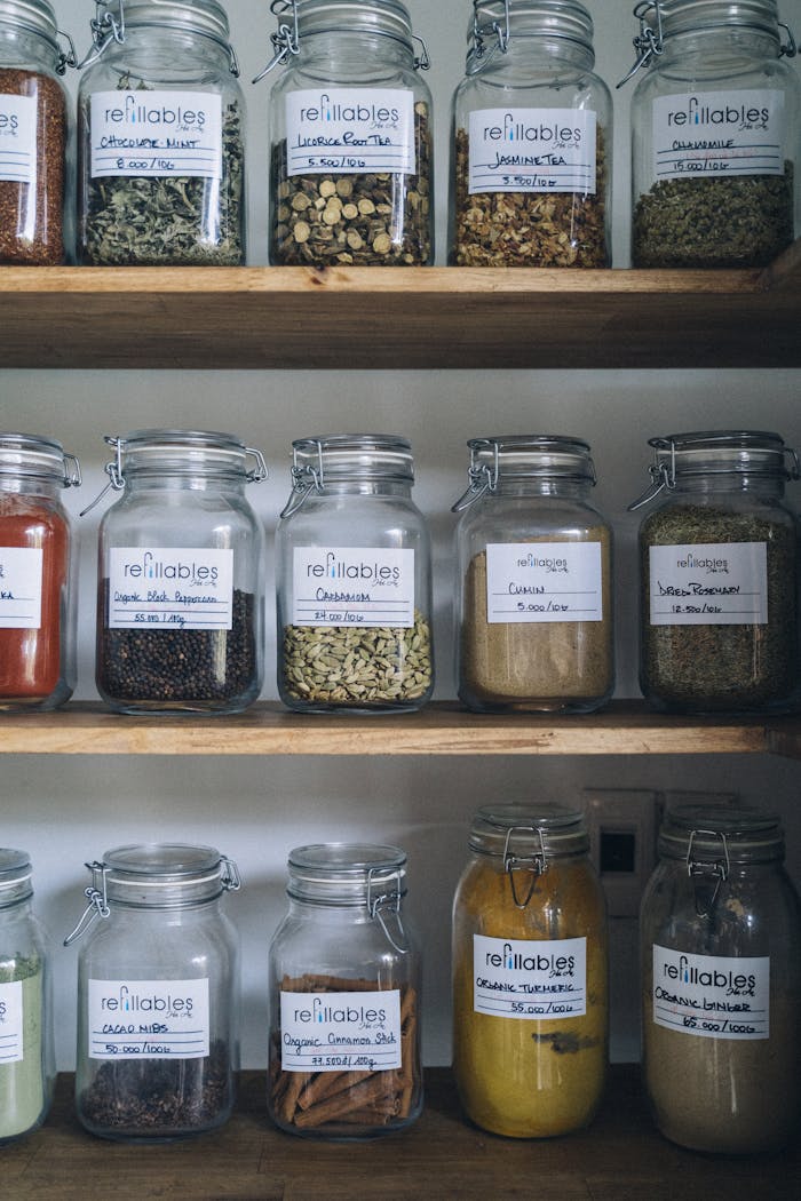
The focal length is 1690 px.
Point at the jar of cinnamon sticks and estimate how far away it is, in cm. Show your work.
Location: (345, 997)
Endpoints: (342, 1138), (345, 843)
Size in pixels = √((345 - 342)² + (1138 - 843)²) = 295 px
Physical size ≈ 20.3 cm
Depth = focal length × physical size / size in pixels = 1690 × 20.3 / 295 = 116.3 cm
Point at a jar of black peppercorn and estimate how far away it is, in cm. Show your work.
Location: (180, 574)
Endpoints: (177, 712), (183, 430)
Size in pixels = √((183 - 177)² + (712 - 430)²) = 282 px
Physical size ≈ 19.2 cm
Depth = focal length × physical size / size in pixels = 1690 × 19.2 / 282 = 115.1 cm
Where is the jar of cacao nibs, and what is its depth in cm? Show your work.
Location: (156, 994)
Endpoints: (151, 1142), (166, 843)
Size in pixels = √((166 - 151)² + (1142 - 843)²) = 299 px
Physical size ≈ 20.5 cm
Depth = focal length × physical size / size in pixels = 1690 × 20.5 / 299 = 115.9 cm
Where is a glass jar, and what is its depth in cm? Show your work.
Location: (530, 973)
Endpoints: (528, 805), (532, 1136)
Size in pixels = √((532 - 528)² + (1136 - 805)²) = 331 px
Physical size ≈ 22.5 cm
Depth = focal length × physical size / size in pixels = 1690 × 22.5 / 331 = 114.9 cm
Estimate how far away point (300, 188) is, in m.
1.113
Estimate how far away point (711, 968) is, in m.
1.117
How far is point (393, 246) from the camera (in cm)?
111.1
